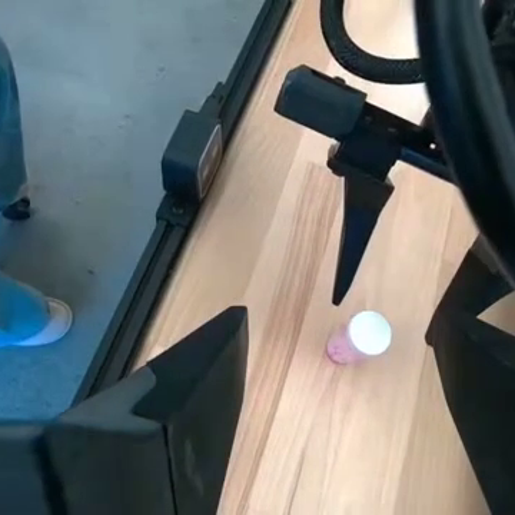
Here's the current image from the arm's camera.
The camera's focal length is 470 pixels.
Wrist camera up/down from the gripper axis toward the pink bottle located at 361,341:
Down
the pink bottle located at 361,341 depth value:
11in
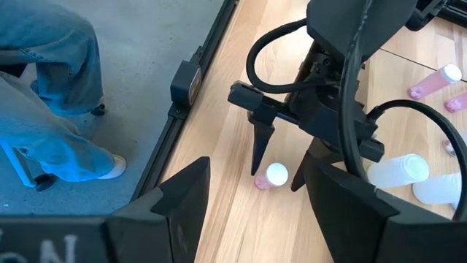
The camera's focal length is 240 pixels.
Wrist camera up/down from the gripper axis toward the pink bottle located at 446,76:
Up
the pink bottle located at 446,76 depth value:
13in
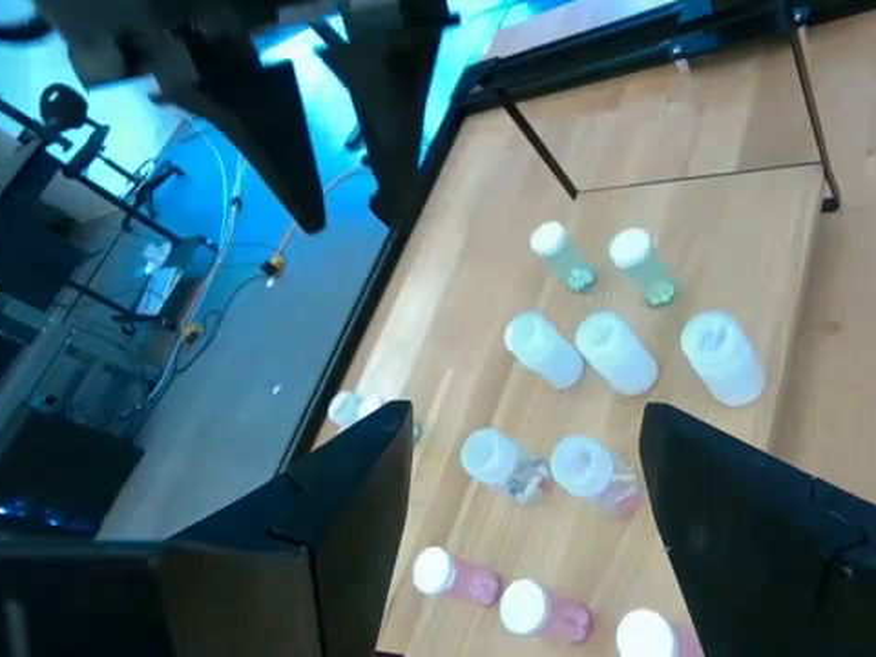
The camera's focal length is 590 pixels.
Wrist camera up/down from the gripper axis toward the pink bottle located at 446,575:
Down
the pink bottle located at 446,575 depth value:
13in
